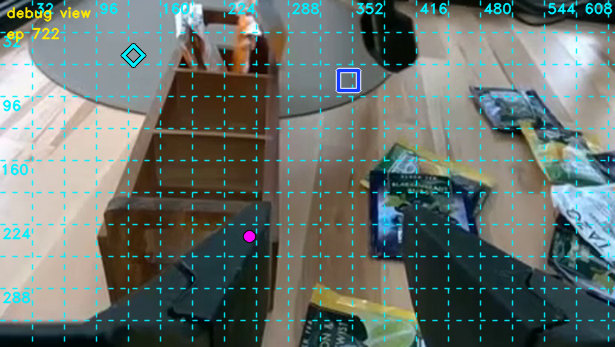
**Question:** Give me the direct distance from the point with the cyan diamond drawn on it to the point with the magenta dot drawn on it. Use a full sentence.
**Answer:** The distance of the point with the cyan diamond drawn on it from the point with the magenta dot drawn on it is about 43.9 centimetres.

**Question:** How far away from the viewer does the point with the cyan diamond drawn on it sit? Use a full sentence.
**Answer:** The z-distance from the camera to the point with the cyan diamond drawn on it is 47.3 centimetres.

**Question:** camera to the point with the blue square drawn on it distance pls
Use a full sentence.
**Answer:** From where the picture was taken, the point with the blue square drawn on it is about 47.1 centimetres away.

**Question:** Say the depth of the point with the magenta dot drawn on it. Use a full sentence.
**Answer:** The range from the camera to the point with the magenta dot drawn on it is 8.5 centimetres.

